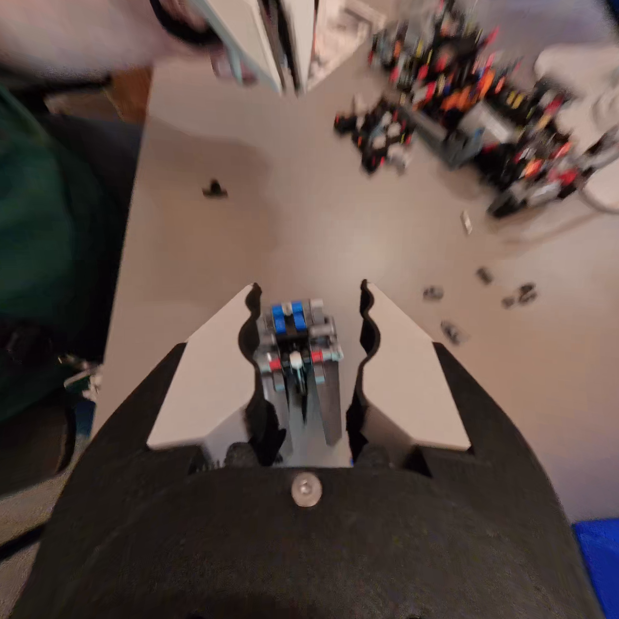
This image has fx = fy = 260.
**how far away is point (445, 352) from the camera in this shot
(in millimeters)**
88 mm

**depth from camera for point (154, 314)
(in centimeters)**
23 cm

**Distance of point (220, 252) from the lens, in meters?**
0.25 m

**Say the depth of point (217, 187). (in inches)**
10 in

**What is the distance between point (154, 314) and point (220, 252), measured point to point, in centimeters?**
8 cm

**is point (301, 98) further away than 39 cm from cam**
no

